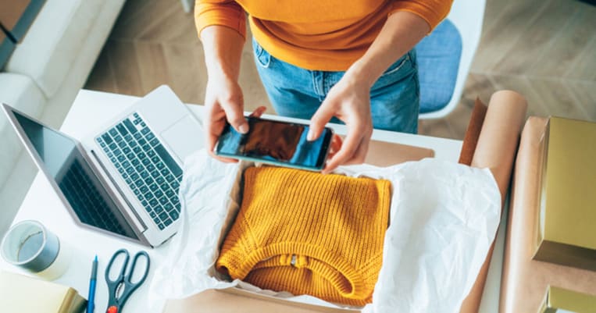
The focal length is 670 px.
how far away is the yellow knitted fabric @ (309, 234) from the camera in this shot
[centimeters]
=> Roughly 103 cm from the viewpoint.
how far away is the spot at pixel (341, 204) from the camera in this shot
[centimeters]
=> Roughly 106 cm from the viewpoint.
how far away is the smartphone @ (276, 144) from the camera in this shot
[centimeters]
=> Roughly 104 cm from the viewpoint.
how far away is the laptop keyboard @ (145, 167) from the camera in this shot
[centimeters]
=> Roughly 124 cm from the viewpoint.
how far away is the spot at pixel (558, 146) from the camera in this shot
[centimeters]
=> Roughly 100 cm from the viewpoint.
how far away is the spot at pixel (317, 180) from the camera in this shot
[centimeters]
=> Roughly 109 cm from the viewpoint.
